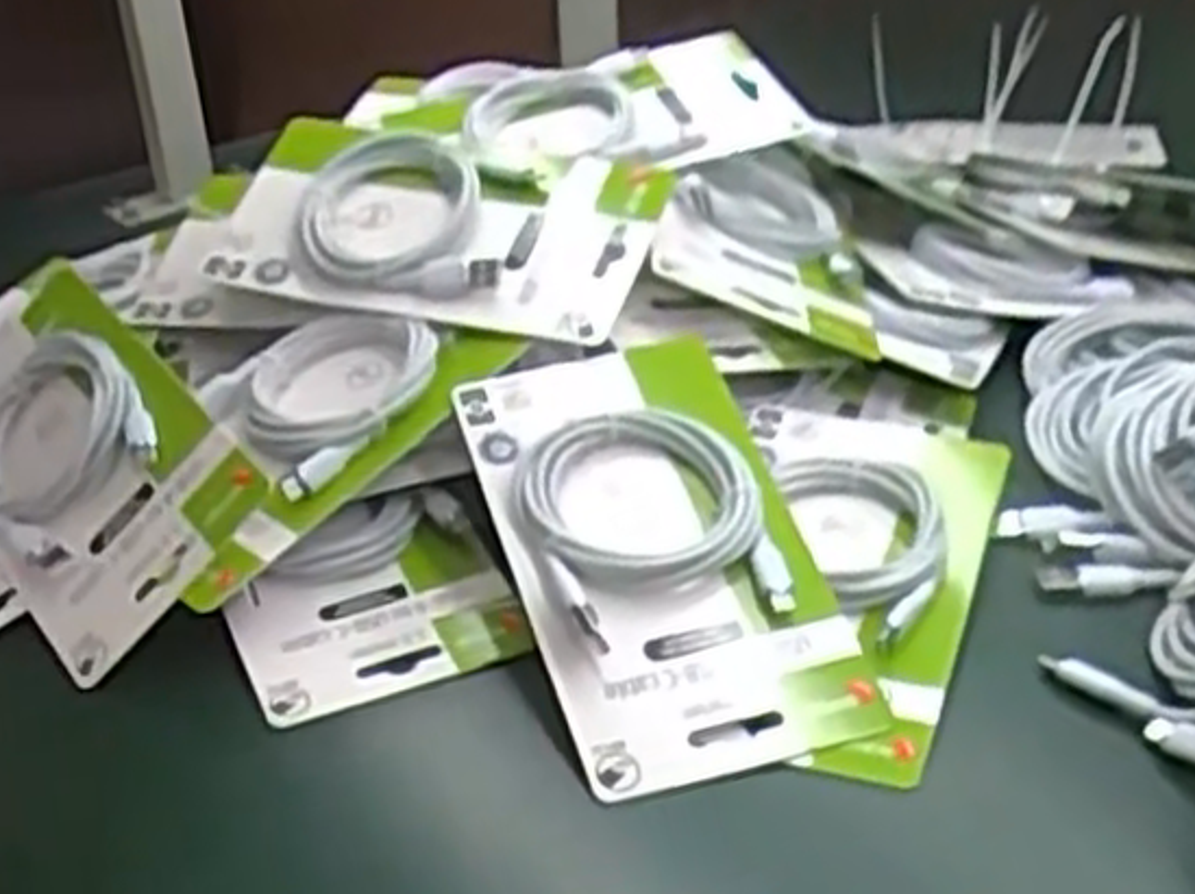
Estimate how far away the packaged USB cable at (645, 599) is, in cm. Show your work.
Endpoints: (597, 356), (747, 772)
True size ≈ 15.3 cm
Size in the image = sqrt((747 - 597)^2 + (772 - 356)^2) = 442 px
Focal length ≈ 1500 px
Depth = focal length * true size / size in the image = 1500 * 15.3 / 442 = 51.9 cm
